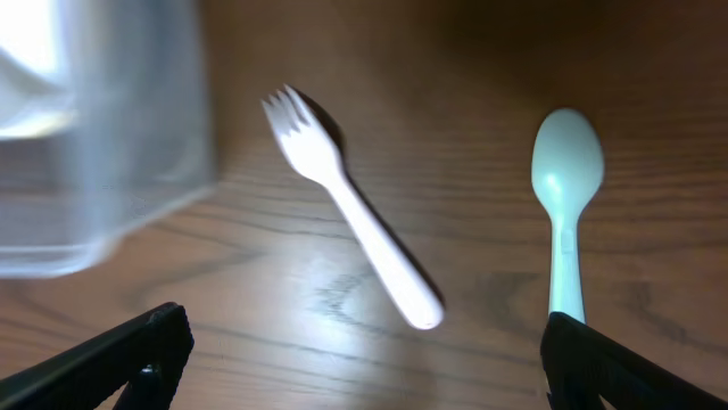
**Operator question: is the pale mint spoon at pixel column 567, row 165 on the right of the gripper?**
yes

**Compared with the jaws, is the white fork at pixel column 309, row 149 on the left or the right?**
left

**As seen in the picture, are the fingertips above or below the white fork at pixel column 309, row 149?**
below

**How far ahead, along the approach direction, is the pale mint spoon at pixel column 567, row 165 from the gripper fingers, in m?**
0.102

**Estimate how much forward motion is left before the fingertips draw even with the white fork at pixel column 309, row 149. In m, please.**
0.124

